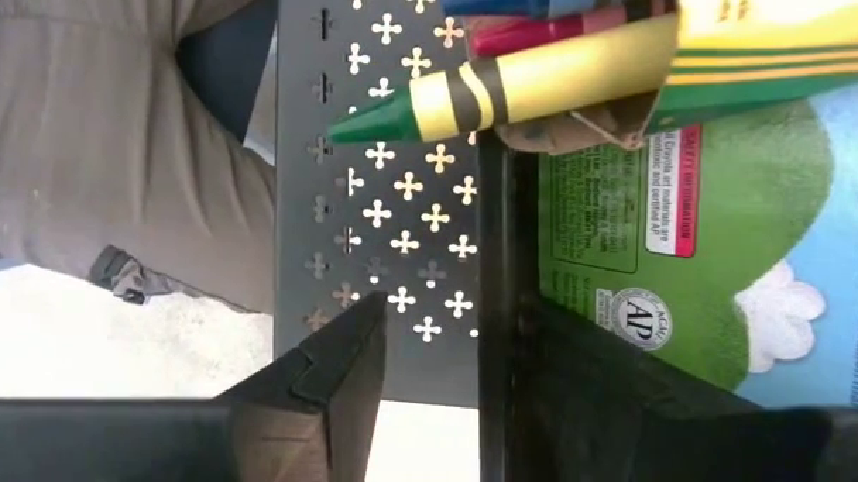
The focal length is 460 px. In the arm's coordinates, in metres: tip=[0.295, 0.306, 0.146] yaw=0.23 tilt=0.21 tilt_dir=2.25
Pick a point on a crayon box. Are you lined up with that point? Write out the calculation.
Crayon box: pixel (706, 186)
Spot straight below the gripper: (464, 283)
Gap right in the picture ≈ 0.039 m
Gap up in the picture ≈ 0.031 m
Picture right, in the arm's axes = (cos(yaw), sin(yaw)) = (cos(0.23), sin(0.23)) = (0.974, 0.228)
Picture up, in the arm's axes = (-sin(yaw), cos(yaw)) = (-0.228, 0.974)
Move = gap right × picture right + gap up × picture up = 0.039 × (0.974, 0.228) + 0.031 × (-0.228, 0.974) = (0.031, 0.039) m
Goal = tip + move = (0.295, 0.306) + (0.031, 0.039) = (0.326, 0.345) m
Length of the move = √(0.031² + 0.039²) = 0.050 m
Lined up (within 0.02 m)? 0.050 ≥ 0.02, so no
